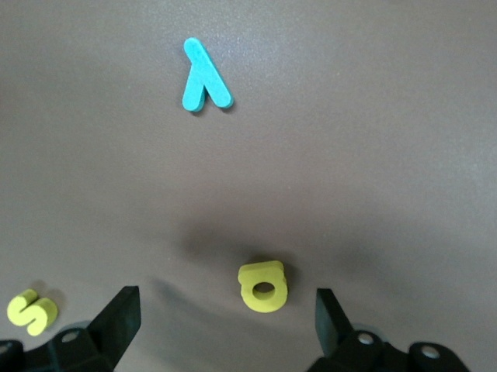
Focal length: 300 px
From the tips of the fingers, how far is it to the yellow round-bowled letter near column 264, row 287 (centimeters)? Answer: 1.9cm
